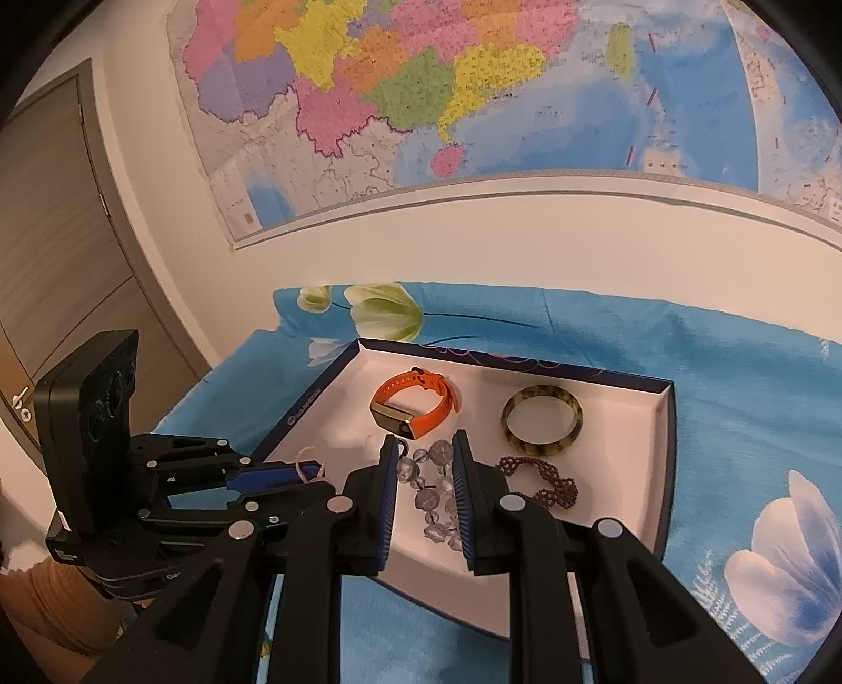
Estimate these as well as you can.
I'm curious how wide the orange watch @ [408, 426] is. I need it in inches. 2.6 in.
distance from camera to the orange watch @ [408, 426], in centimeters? 23.6 cm.
